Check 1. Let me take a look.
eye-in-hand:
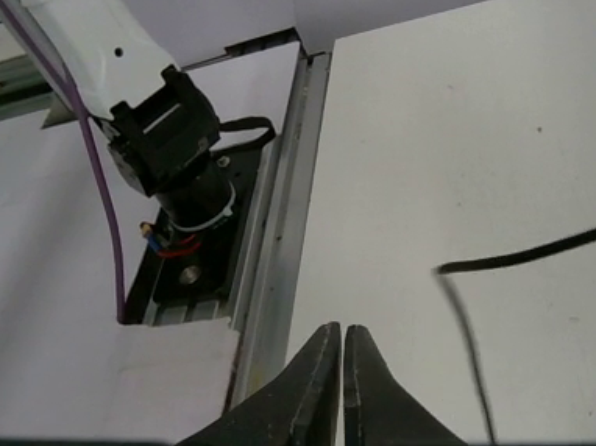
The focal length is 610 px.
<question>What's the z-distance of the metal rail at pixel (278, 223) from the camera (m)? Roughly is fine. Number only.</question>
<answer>0.56</answer>
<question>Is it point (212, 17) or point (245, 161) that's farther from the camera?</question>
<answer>point (212, 17)</answer>
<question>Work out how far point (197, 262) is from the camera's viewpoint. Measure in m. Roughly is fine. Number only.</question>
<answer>0.55</answer>
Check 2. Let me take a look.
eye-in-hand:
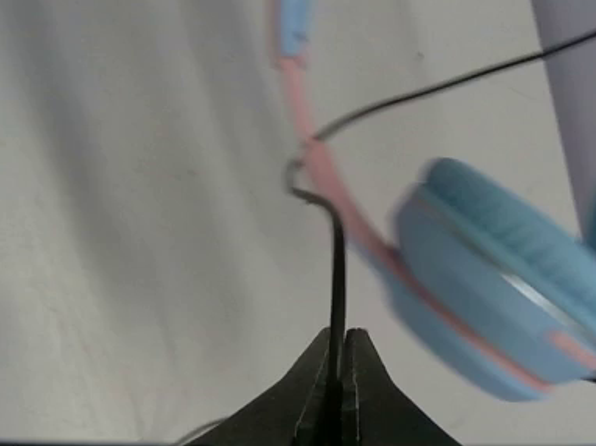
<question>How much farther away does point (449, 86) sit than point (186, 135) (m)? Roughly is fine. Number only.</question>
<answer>0.12</answer>
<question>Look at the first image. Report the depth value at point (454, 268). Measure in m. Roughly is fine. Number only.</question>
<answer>0.44</answer>
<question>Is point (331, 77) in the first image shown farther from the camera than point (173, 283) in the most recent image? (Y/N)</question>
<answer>Y</answer>
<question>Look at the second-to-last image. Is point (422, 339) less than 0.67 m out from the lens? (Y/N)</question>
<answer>Y</answer>
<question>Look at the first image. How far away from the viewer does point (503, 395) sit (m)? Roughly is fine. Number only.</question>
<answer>0.36</answer>
